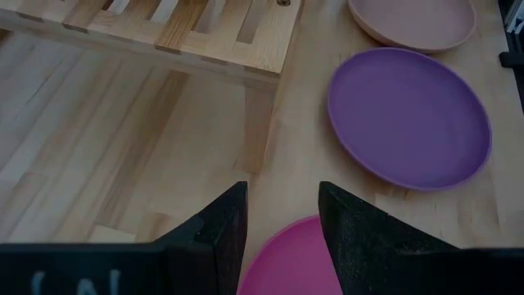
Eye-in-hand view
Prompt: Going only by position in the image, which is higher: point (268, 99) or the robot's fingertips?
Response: point (268, 99)

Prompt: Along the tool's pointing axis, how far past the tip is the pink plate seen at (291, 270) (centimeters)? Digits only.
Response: 10.4

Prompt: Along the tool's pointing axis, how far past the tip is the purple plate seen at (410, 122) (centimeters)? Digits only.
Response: 23.2

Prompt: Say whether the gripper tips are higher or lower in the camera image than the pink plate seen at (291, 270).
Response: higher

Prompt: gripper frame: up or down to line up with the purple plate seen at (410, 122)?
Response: down

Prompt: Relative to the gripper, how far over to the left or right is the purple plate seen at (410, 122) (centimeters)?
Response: 17.6 to the right

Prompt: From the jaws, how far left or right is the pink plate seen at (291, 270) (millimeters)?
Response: 17 to the right

